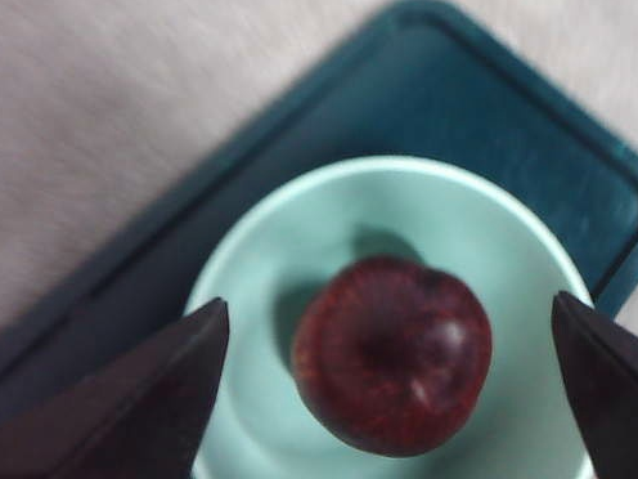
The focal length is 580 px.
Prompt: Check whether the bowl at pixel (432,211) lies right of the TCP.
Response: yes

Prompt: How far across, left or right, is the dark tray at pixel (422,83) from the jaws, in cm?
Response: 1.2 centimeters right

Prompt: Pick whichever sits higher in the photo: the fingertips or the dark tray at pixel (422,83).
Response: the dark tray at pixel (422,83)

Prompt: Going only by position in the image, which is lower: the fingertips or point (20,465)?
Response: point (20,465)

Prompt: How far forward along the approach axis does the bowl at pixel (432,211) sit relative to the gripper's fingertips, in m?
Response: 0.088 meters

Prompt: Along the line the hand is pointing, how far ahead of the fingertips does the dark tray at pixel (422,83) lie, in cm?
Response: 16.0 centimeters

